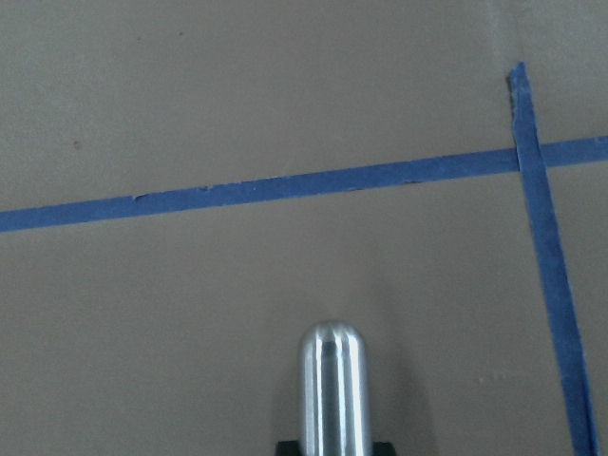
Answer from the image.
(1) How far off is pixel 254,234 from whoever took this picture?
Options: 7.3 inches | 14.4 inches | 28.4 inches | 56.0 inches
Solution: 7.3 inches
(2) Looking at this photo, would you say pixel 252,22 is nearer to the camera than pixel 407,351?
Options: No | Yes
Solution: No
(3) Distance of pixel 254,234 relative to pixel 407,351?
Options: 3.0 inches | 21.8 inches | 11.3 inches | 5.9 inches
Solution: 3.0 inches
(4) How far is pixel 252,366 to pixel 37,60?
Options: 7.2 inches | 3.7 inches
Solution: 7.2 inches
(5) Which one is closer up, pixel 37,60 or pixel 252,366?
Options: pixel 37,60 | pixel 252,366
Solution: pixel 252,366
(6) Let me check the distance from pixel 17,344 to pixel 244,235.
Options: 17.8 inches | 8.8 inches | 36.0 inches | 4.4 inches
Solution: 4.4 inches
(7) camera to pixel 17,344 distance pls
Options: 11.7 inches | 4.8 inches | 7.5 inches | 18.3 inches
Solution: 7.5 inches
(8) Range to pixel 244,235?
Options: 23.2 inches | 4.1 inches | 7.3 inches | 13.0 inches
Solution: 7.3 inches
